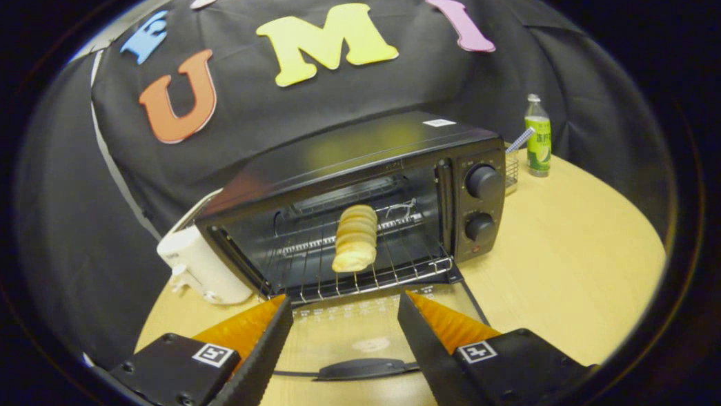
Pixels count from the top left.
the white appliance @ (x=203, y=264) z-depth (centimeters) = 24
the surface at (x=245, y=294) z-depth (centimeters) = 29
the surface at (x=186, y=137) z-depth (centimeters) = 49
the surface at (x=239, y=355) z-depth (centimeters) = 6
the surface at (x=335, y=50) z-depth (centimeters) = 46
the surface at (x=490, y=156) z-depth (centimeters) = 18
